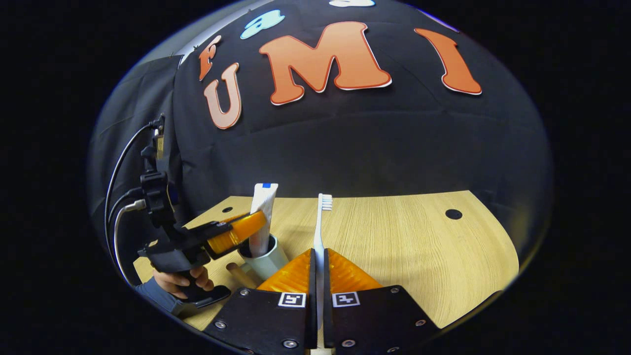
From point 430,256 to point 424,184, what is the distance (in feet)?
0.841

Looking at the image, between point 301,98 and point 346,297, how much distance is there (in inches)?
18.66

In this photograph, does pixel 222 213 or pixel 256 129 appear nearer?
pixel 256 129

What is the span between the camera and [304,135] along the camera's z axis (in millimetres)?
453

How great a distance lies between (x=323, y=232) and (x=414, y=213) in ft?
0.771

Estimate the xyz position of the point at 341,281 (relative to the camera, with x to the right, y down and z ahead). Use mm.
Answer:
(15, 73, 83)

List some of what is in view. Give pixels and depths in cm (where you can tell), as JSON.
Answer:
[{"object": "cup", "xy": [266, 259], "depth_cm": 19.3}, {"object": "toothpaste", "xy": [265, 199], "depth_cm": 21.7}, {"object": "toothbrush", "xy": [319, 231]}, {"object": "desktop", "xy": [419, 246], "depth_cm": 23.4}]

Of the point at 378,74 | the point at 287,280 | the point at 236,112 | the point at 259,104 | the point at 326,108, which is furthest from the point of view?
the point at 236,112

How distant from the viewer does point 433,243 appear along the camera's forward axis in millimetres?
227

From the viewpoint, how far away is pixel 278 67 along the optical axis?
0.346m

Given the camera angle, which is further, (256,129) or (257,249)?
(256,129)

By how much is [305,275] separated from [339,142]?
0.392 m

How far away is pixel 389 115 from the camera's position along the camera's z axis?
0.330 meters

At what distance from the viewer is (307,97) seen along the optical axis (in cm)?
38.4

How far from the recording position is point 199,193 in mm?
823

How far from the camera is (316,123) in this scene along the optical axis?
41.9 cm

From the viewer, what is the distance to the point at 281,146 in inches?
19.76

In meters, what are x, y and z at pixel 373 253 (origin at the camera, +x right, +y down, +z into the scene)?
(0.106, 0.151, 0.259)
